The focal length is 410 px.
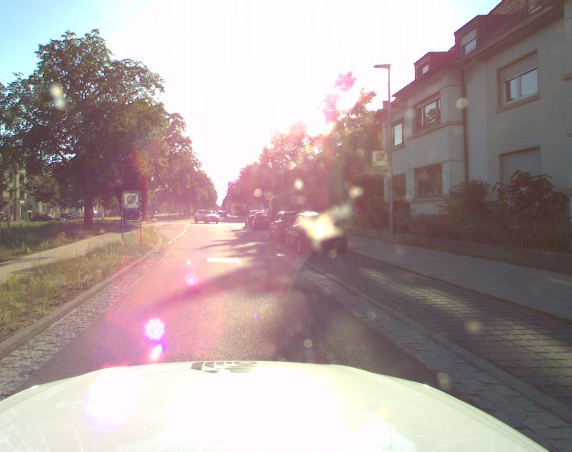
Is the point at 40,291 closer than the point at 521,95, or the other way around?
the point at 40,291

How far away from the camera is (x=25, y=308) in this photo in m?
5.76

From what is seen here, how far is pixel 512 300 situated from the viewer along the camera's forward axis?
713 centimetres

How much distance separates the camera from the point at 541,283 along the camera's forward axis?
8352 mm

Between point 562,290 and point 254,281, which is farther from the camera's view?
point 254,281

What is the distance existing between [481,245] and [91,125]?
1850cm

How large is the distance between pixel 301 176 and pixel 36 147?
3384cm

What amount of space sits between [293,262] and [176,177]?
3480 cm

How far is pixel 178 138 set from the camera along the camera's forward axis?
3946 centimetres

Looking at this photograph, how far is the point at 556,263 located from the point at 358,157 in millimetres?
20917

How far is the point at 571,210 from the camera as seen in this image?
12.3 m

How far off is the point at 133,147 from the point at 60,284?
17.7 meters

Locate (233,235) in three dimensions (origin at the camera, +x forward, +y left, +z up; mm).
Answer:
(25872, 3537, -567)

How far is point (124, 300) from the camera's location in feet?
22.6

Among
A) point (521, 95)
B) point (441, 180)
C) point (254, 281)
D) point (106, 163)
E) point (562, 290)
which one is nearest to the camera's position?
point (562, 290)

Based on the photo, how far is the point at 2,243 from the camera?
13.4 metres

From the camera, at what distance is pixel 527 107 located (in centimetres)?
1457

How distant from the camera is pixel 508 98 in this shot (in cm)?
1577

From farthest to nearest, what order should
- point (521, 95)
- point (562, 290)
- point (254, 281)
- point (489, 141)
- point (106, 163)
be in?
point (106, 163), point (489, 141), point (521, 95), point (254, 281), point (562, 290)

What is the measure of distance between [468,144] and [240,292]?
13.5m

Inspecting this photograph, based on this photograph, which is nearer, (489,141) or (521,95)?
(521,95)

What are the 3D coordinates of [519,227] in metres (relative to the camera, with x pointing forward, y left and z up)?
(13.07, -6.49, -0.01)

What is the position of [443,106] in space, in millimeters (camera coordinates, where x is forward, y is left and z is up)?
(18008, -6239, 4930)
